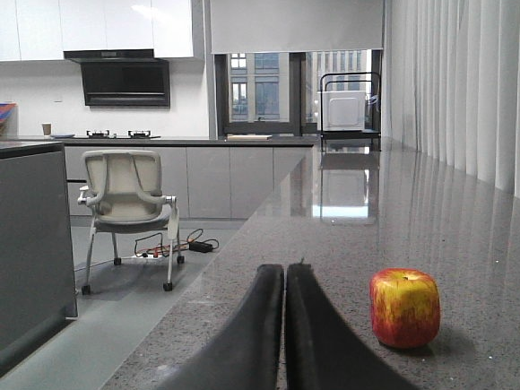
| estimated width of the apple (m) | 0.062 |
| depth at the apple (m) | 0.395 |
